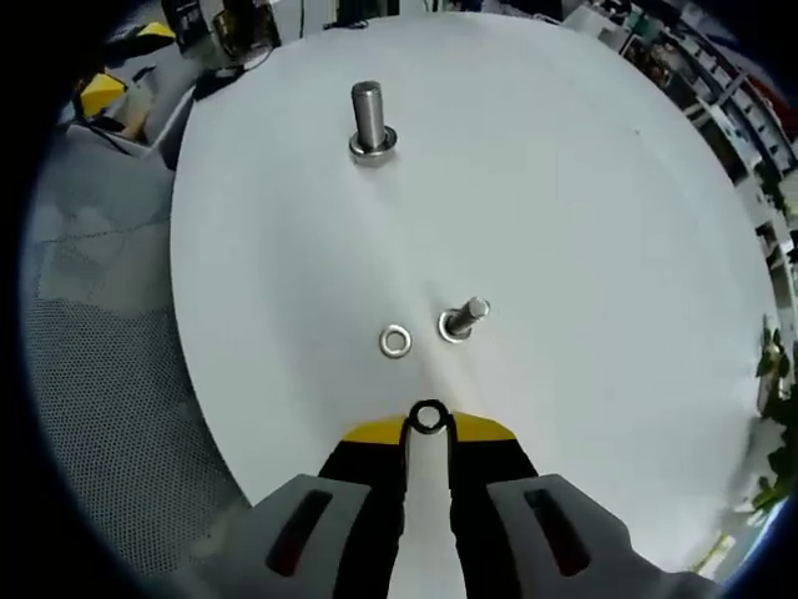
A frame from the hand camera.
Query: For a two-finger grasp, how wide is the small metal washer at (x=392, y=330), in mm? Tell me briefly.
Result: I'd estimate 18 mm.
